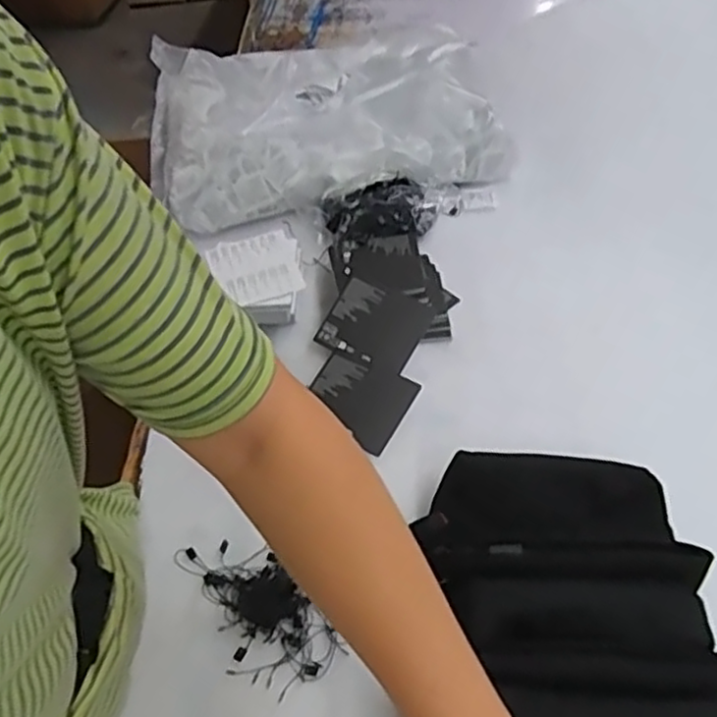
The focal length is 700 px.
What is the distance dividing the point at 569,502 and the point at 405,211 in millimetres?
396

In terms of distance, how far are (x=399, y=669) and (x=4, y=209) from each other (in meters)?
0.28

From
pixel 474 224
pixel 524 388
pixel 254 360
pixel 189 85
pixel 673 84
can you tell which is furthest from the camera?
pixel 673 84

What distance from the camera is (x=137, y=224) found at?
0.971 ft

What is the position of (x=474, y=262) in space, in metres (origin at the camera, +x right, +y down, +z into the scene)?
(0.133, -0.109, 0.799)

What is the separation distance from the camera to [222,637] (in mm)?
556

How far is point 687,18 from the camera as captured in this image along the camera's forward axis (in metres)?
1.07

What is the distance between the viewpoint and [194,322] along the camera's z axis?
12.25 inches

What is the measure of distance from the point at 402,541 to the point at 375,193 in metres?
0.53

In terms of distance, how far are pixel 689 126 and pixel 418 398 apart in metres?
0.70

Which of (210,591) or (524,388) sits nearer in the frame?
(210,591)

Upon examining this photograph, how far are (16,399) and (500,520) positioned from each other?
0.35 meters

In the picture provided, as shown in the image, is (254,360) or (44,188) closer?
(44,188)

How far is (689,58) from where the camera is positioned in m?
1.06

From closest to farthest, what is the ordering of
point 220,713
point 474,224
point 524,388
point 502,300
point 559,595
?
point 559,595 → point 220,713 → point 524,388 → point 502,300 → point 474,224

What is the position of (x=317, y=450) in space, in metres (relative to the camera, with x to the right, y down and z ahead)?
(-0.021, 0.047, 0.357)

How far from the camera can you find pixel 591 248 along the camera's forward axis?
0.81 m

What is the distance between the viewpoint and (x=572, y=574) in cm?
48.4

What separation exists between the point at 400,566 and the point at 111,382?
168 millimetres

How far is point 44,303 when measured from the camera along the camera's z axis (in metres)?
0.27

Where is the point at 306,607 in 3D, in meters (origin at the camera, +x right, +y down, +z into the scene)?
(-0.041, 0.198, 0.557)

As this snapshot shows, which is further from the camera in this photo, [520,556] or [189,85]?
[189,85]

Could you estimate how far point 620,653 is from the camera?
1.484 feet
